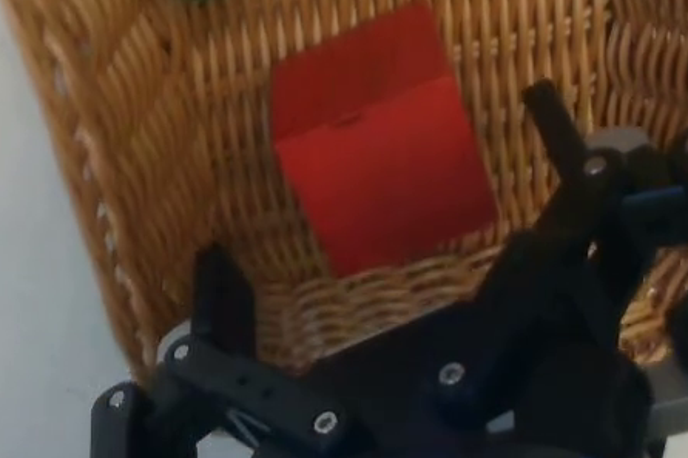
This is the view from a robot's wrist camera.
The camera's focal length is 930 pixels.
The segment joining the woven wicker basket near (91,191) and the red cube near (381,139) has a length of 8.1 centimeters.
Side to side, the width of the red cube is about 5.0 centimeters.
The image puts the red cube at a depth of 24.2 centimeters.
